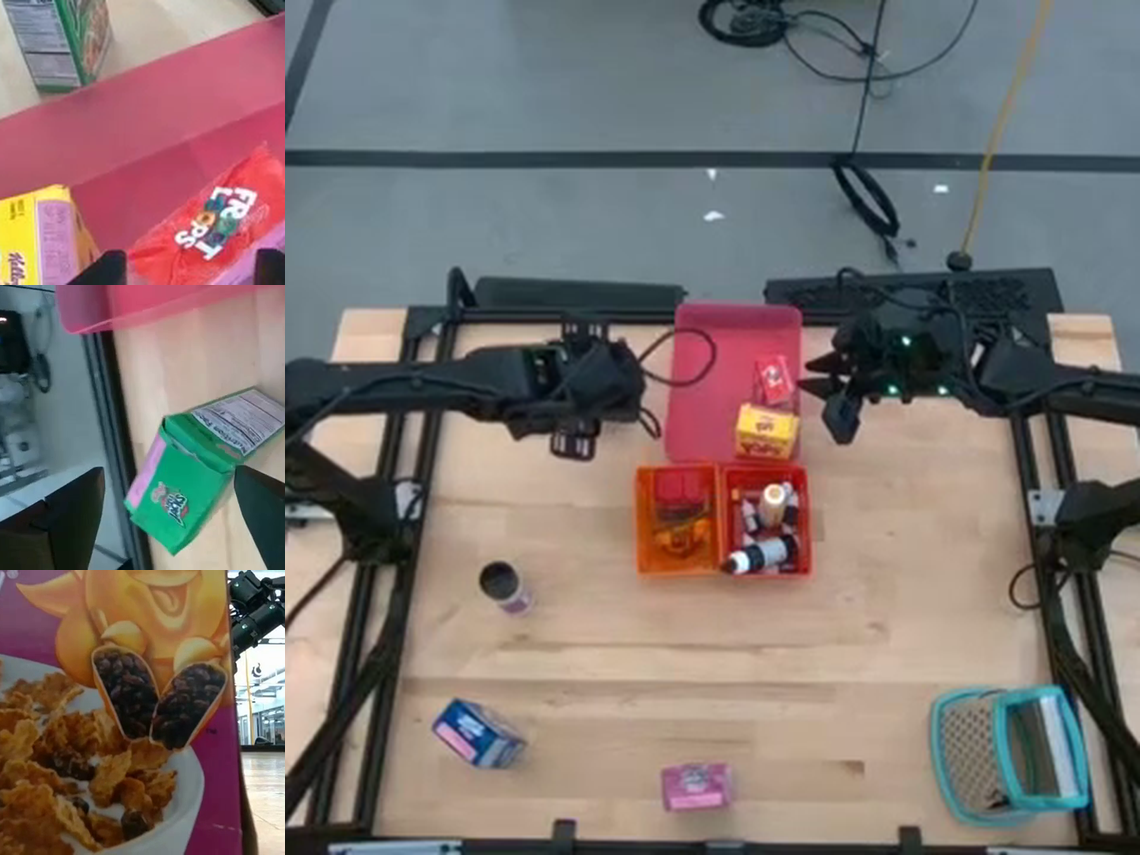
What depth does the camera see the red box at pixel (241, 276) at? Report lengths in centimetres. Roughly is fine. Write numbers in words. fifteen centimetres
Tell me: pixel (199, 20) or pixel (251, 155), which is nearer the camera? pixel (251, 155)
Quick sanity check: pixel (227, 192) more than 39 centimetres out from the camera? nope
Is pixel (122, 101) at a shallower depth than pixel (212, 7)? yep
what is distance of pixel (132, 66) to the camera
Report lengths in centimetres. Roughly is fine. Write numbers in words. forty centimetres
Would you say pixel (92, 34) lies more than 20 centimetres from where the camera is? yep
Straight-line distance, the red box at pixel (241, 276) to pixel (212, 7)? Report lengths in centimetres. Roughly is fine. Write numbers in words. thirty-two centimetres
